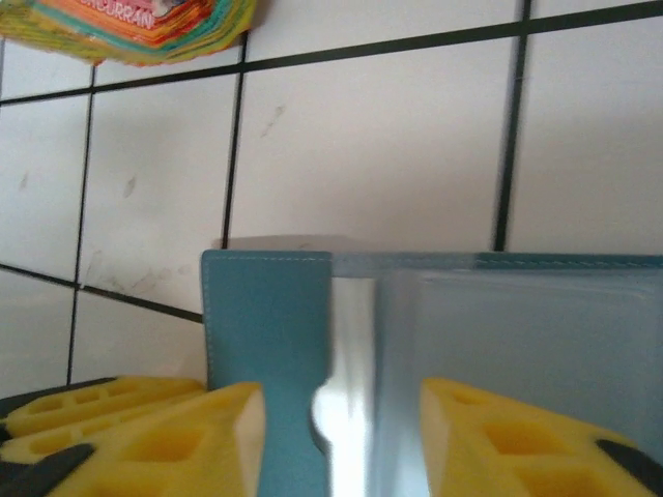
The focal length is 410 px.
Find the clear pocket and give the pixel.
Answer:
(497, 331)

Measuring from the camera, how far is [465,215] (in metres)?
0.116

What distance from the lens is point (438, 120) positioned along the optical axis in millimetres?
120

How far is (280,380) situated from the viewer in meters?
0.139

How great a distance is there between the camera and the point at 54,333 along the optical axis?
21.9 centimetres

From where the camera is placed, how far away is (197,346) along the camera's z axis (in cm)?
16.7

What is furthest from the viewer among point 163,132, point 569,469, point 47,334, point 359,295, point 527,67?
point 47,334

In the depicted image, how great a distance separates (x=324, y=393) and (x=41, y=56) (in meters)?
0.245

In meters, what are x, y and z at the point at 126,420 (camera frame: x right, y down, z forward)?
(-0.066, 0.054, 0.131)

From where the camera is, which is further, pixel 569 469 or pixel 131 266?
pixel 131 266

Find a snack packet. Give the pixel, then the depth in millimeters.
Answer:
(135, 26), 140 millimeters

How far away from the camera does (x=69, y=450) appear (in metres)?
0.064

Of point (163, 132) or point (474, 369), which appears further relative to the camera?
point (163, 132)

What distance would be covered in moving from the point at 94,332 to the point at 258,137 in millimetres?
132

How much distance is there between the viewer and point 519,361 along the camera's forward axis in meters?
0.108

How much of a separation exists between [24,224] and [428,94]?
0.786 ft

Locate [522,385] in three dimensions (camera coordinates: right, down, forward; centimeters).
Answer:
(5.1, 3.5, 10.8)

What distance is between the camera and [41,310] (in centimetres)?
22.6

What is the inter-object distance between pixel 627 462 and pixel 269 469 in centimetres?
11.4
